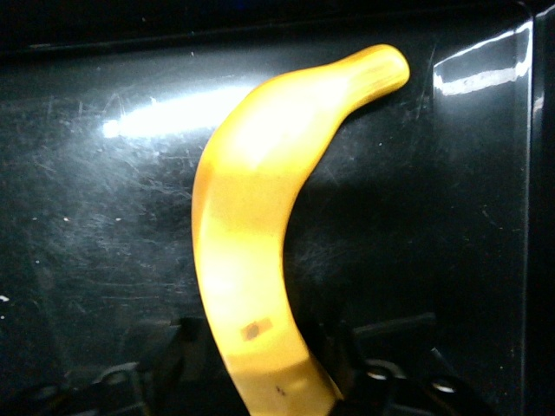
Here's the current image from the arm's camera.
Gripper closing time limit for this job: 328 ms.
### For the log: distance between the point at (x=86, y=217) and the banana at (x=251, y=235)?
3.3 inches

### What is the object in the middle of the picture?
A yellow banana, possibly a toy

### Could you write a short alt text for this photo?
A yellow banana lies on a shiny, scratched black surface.

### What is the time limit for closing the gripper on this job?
The gripper closing time limit is 328 ms.

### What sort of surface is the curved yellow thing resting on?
A shiny black surface

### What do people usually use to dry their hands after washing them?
A towel

